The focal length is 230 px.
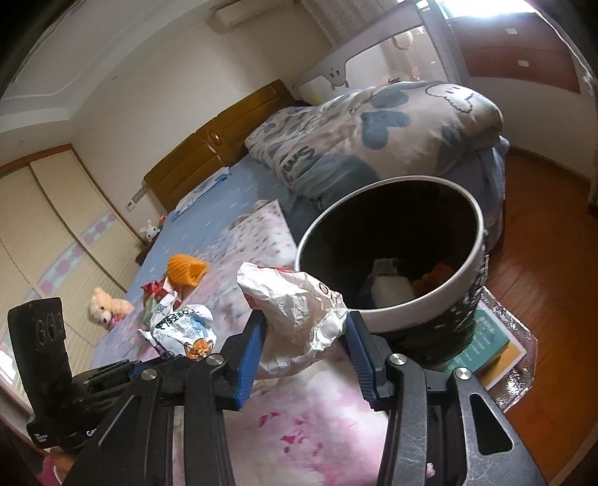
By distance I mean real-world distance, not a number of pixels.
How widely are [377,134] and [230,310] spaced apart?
1.306 ft

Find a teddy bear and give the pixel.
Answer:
(107, 308)

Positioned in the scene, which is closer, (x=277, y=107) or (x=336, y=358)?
(x=336, y=358)

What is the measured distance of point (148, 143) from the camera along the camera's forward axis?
1.840 m

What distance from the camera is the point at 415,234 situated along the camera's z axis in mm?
297

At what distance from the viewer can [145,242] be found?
7.557ft

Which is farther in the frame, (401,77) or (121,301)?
(401,77)

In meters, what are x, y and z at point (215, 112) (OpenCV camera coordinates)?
(-0.908, -1.475, 1.902)

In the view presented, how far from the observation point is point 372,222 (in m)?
0.315

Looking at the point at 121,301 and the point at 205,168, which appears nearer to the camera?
the point at 121,301

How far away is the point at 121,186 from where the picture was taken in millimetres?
1938

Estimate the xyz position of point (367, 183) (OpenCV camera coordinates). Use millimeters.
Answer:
(112, -128, 382)

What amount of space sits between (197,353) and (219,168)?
7.670 ft

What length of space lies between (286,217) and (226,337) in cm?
36.0

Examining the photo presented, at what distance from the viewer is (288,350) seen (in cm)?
11.7

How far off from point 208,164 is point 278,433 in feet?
7.980

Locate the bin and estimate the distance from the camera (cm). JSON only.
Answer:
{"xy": [404, 310], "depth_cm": 14.6}

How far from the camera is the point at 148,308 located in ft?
1.147

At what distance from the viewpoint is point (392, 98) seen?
1.450 ft
